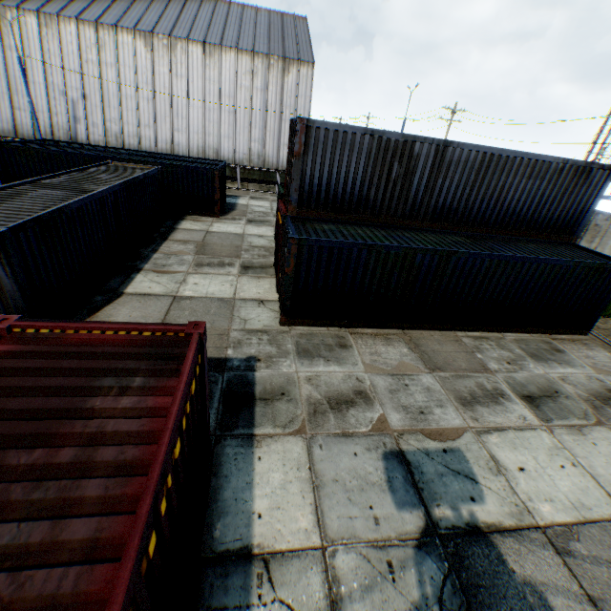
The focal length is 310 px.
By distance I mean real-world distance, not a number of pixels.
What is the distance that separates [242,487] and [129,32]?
1442 inches

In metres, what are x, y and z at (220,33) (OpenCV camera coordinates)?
(-8.11, -25.77, 28.98)

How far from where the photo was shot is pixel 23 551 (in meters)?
2.08

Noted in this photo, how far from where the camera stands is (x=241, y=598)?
4.16m

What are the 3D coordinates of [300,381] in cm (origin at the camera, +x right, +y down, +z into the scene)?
(-14, 197, 794)

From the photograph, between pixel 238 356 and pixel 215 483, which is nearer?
pixel 215 483

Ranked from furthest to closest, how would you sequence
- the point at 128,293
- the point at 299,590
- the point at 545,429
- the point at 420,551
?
the point at 128,293 > the point at 545,429 > the point at 420,551 > the point at 299,590

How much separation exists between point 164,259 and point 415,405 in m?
11.6

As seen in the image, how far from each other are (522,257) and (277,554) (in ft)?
35.0

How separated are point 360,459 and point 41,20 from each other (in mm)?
39884

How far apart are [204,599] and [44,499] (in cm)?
309

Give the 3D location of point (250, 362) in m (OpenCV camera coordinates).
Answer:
(-1.50, 1.55, 8.34)

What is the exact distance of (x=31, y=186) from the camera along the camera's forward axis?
1030cm

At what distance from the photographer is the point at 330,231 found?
10109mm

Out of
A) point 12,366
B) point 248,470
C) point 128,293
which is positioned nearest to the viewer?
point 12,366

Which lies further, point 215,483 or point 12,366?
point 215,483

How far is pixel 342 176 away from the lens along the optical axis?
1042cm

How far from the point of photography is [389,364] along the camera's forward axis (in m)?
9.02

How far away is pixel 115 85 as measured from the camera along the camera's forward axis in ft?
89.1

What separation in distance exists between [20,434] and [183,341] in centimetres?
185

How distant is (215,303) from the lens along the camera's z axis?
10.8 meters

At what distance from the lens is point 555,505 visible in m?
5.88

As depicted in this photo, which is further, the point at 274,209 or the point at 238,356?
the point at 274,209
